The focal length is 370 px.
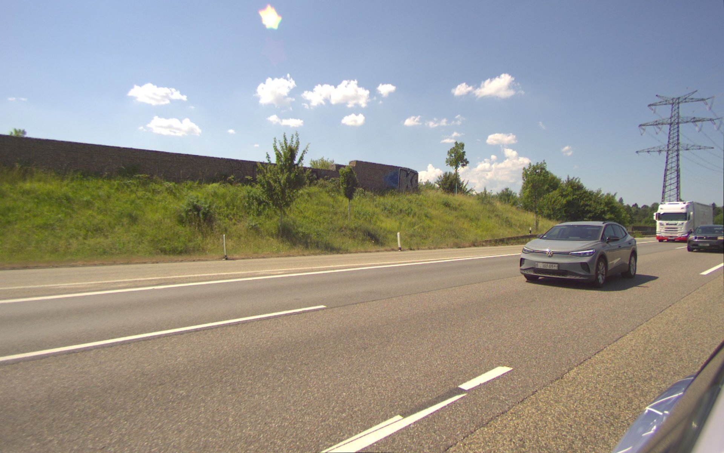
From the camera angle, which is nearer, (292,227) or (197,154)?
(292,227)

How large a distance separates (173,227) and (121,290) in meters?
12.4

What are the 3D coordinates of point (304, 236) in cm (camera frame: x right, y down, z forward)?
(-323, 85, 2279)

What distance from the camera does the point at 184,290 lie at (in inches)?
323

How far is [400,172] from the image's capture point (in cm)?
3503

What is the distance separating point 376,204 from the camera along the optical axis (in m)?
29.9

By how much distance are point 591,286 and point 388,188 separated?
82.6 feet

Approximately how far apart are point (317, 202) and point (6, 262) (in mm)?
16721

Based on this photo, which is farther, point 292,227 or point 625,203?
point 625,203

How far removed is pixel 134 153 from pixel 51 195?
16.6ft

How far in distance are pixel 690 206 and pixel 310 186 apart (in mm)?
35228

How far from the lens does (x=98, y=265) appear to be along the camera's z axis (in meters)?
13.3

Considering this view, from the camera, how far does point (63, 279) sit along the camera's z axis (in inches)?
385

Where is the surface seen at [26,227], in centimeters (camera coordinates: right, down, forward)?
(-1472, 22, 1664)

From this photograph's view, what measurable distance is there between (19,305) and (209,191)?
16.8 meters

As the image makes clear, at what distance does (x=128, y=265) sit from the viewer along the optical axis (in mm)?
13411

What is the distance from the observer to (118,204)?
19.7 meters

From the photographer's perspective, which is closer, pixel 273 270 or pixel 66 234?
pixel 273 270

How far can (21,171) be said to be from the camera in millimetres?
18971

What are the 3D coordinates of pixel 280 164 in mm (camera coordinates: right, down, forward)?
(-4330, -3131, 21252)

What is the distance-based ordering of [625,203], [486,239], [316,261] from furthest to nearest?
[625,203]
[486,239]
[316,261]

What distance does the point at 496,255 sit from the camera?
17605 millimetres

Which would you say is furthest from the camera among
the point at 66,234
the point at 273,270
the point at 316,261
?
the point at 66,234
